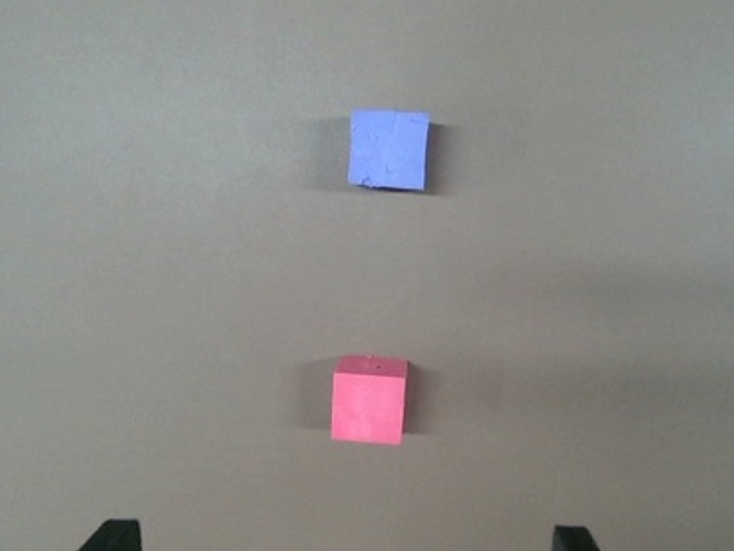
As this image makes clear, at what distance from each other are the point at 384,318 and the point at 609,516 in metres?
0.28

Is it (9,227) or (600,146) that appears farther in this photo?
(9,227)

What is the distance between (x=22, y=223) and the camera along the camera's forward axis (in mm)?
644

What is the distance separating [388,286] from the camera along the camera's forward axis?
2.051 ft

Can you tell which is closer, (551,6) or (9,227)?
(551,6)

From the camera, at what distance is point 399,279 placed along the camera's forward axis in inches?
24.55

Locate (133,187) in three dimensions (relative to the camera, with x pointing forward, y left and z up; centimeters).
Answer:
(63.2, 20.8, 7.8)

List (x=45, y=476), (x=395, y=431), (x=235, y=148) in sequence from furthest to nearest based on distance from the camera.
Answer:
(x=45, y=476) > (x=235, y=148) > (x=395, y=431)

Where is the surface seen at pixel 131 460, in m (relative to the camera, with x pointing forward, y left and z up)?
(0.665, 0.224, -0.177)

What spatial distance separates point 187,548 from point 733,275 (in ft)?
1.87

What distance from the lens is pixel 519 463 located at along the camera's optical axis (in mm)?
635

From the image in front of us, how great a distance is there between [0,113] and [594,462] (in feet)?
2.04

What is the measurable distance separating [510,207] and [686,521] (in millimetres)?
338

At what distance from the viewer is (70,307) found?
0.65 metres

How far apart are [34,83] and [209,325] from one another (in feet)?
0.86

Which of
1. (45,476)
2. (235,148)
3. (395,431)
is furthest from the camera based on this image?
(45,476)

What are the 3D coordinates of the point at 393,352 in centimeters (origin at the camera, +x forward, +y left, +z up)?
(63.2, -2.5, -7.1)

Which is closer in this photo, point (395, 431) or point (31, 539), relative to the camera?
point (395, 431)

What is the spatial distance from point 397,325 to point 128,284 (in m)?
0.25

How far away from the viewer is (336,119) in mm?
611

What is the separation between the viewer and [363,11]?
0.60m

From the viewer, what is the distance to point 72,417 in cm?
66.4

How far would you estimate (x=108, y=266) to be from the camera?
2.109 feet
